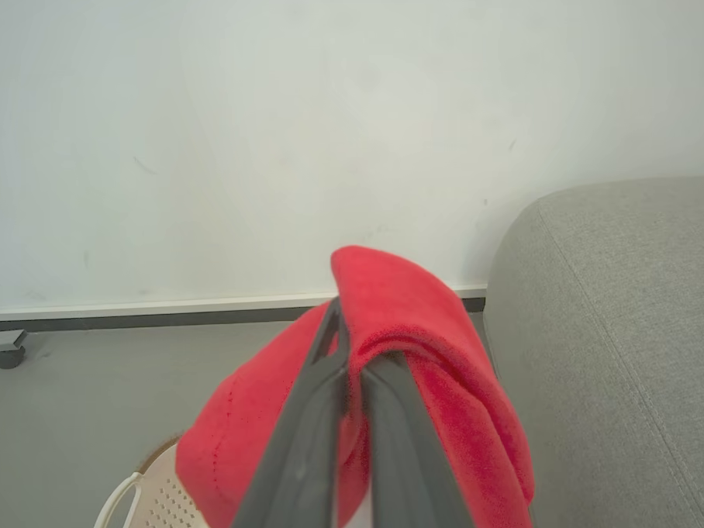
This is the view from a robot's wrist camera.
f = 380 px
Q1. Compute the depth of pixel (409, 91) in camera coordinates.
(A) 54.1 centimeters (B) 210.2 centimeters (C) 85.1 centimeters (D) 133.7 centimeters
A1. A

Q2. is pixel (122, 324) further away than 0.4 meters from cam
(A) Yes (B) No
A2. A

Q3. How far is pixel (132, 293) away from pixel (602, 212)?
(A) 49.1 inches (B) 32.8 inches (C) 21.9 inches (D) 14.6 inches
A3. B

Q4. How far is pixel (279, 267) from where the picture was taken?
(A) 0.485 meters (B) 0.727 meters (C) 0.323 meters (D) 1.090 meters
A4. B

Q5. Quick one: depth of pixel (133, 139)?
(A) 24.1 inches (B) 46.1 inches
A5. A

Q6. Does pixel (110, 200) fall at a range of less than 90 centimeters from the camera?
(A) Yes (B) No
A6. A

